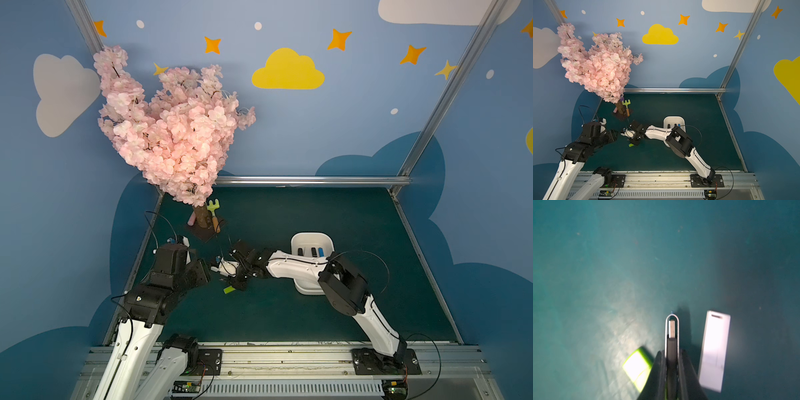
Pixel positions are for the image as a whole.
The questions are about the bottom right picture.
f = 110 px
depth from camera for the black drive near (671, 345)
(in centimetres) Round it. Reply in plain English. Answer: The black drive near (671, 345) sits 8 cm from the camera.
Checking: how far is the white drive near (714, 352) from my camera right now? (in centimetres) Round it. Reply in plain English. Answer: Along the camera's viewing axis, the white drive near (714, 352) is 10 cm out.
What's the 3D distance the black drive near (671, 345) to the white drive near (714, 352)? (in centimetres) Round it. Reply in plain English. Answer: The Euclidean distance from the black drive near (671, 345) to the white drive near (714, 352) measures 4 cm.
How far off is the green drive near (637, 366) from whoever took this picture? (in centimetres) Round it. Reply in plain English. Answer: The green drive near (637, 366) sits 10 cm from the camera.
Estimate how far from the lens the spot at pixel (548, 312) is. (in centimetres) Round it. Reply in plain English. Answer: The spot at pixel (548, 312) is at a depth of 12 cm.
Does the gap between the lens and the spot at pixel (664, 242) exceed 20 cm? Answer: Nope
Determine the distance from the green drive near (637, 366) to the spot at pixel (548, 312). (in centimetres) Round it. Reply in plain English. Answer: In the real scene, the green drive near (637, 366) and the spot at pixel (548, 312) are separated by 11 cm, point to point.
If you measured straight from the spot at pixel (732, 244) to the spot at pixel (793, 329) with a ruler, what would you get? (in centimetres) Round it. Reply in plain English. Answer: Measured point to point, the spot at pixel (732, 244) and the spot at pixel (793, 329) are 9 cm apart.
